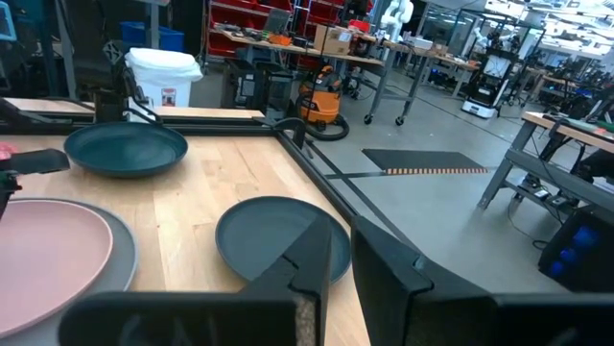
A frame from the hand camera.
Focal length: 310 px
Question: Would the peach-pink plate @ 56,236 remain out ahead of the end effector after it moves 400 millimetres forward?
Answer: No.

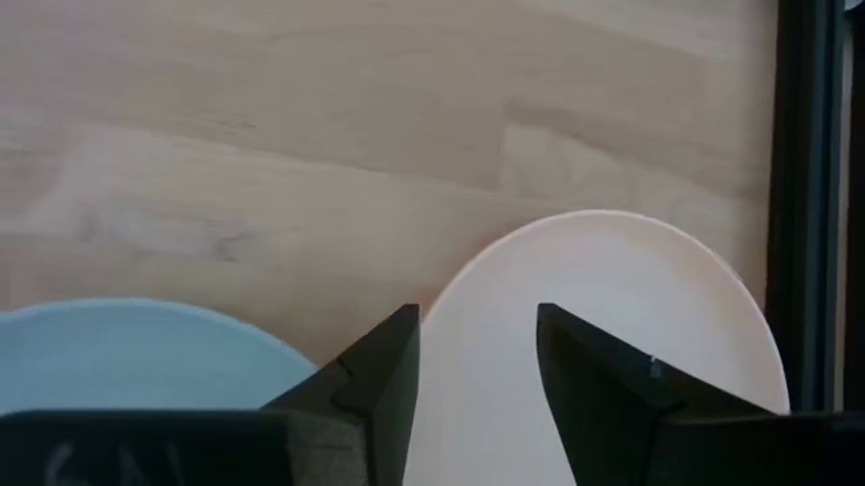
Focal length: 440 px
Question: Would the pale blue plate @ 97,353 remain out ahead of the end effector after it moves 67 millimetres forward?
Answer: No.

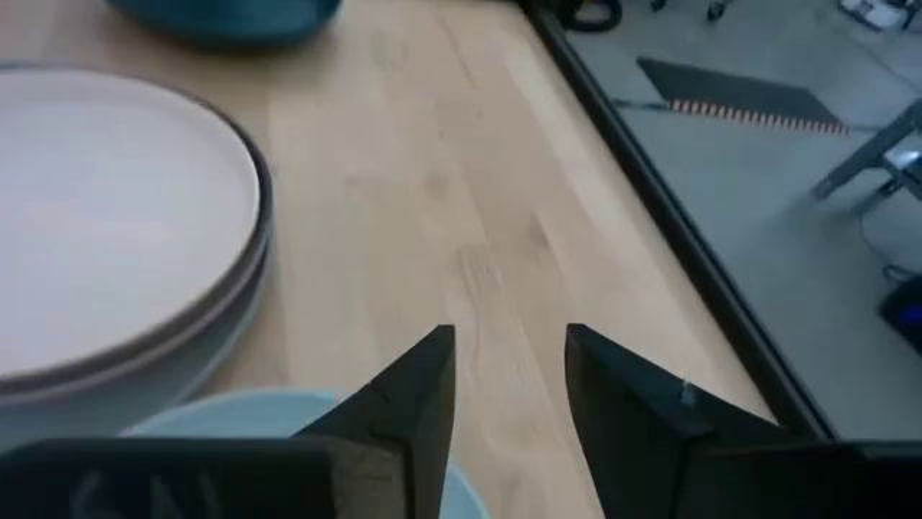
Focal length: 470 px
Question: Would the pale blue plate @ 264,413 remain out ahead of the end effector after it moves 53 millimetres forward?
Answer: Yes.

